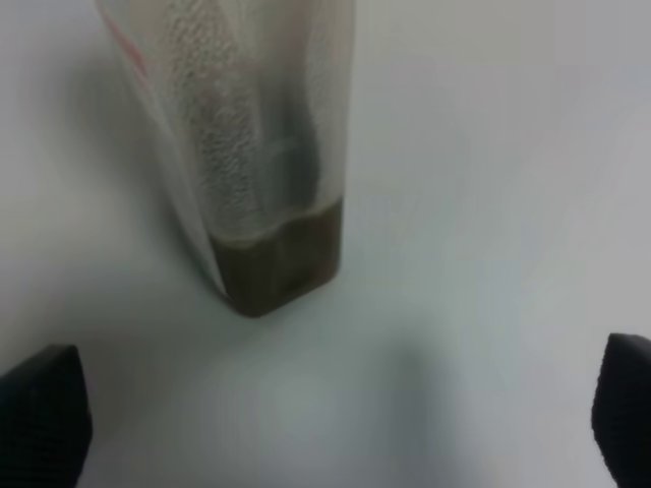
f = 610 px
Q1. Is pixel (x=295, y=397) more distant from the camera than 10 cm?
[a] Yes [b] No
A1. a

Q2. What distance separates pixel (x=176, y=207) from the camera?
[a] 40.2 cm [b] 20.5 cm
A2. b

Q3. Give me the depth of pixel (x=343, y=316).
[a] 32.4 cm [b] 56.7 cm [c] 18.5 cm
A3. c

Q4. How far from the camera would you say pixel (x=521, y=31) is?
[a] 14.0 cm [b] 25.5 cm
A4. b

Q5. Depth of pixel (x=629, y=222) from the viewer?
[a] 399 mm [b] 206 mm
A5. b

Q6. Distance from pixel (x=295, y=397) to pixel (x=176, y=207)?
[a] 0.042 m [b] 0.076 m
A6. b

